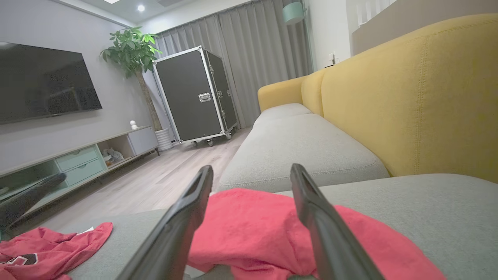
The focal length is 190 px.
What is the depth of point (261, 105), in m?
2.796
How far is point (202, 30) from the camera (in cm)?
336.8
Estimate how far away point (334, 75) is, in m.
1.118
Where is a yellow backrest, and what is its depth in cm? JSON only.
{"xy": [410, 92], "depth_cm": 46.9}
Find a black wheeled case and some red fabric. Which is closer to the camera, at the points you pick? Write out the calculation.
Black wheeled case: pixel (191, 77), depth ≈ 252.3 cm
Red fabric: pixel (251, 236), depth ≈ 22.6 cm
Depths: 22.6 < 252.3
Closer: red fabric
